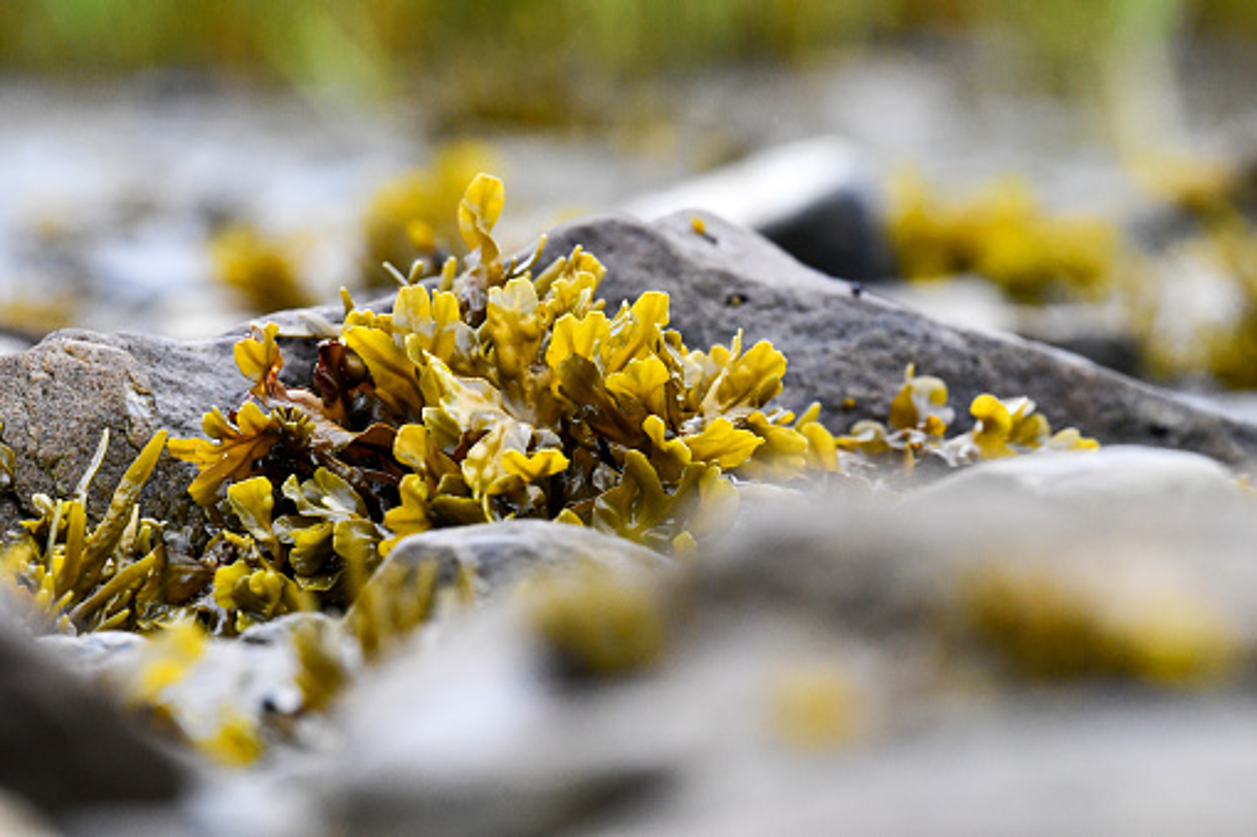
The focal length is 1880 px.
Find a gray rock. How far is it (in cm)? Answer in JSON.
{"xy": [1097, 482], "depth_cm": 46.1}
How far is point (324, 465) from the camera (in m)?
0.55
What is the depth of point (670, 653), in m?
0.39
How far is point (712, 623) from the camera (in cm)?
39.4
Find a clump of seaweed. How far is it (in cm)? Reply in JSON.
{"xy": [512, 428], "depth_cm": 53.1}
